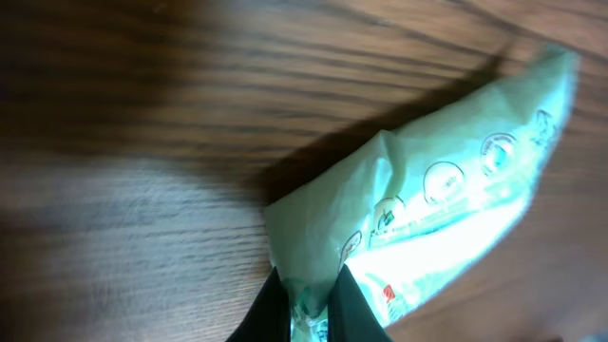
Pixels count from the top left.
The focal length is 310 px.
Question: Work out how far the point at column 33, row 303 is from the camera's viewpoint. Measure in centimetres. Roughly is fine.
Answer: Along the camera's viewing axis, the point at column 33, row 303 is 9 centimetres out.

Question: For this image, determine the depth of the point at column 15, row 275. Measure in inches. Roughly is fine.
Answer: Looking through the camera, the point at column 15, row 275 is about 3 inches away.

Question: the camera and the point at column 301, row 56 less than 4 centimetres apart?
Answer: Nope

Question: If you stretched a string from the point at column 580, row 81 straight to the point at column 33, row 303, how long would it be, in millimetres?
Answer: The point at column 580, row 81 and the point at column 33, row 303 are 222 millimetres apart.

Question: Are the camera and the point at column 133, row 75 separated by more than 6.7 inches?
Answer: Nope

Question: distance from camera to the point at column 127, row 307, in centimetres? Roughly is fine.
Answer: Along the camera's viewing axis, the point at column 127, row 307 is 11 centimetres out.

